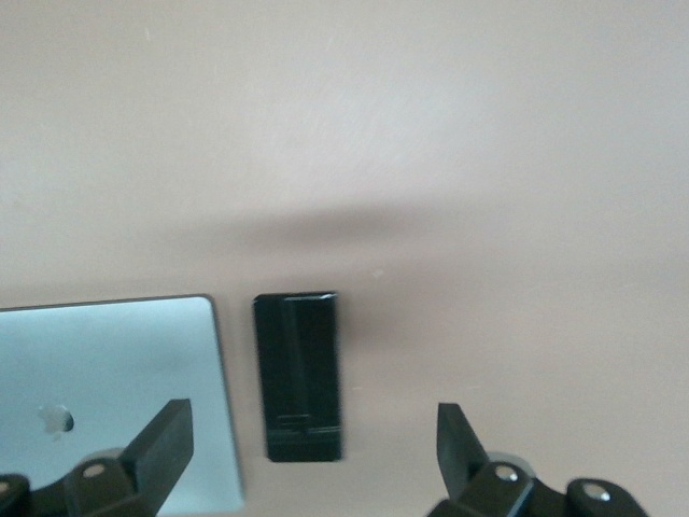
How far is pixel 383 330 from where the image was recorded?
1.182 ft

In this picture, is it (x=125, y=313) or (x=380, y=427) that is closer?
(x=125, y=313)

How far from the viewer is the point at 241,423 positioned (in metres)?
0.38

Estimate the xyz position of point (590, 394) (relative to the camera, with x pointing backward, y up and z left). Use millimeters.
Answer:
(-368, -120, -216)

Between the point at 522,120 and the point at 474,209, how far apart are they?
0.08 m

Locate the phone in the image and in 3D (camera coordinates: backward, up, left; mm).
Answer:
[313,423], at (-370, -146, 30)

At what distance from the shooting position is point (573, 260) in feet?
1.13

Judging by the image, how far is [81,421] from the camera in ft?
1.22

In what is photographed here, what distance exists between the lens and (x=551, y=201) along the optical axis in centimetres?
33.6

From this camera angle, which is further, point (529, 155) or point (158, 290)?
point (158, 290)

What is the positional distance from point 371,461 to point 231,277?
213 millimetres

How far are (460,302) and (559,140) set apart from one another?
5.93 inches

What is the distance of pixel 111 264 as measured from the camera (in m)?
0.35

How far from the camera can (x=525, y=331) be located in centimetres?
35.7

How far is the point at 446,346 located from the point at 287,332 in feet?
0.45

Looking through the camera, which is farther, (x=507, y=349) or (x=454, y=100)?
(x=507, y=349)

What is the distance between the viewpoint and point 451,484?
5.01 inches

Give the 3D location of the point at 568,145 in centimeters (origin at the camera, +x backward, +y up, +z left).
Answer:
(-32.7, 9.0, -17.5)
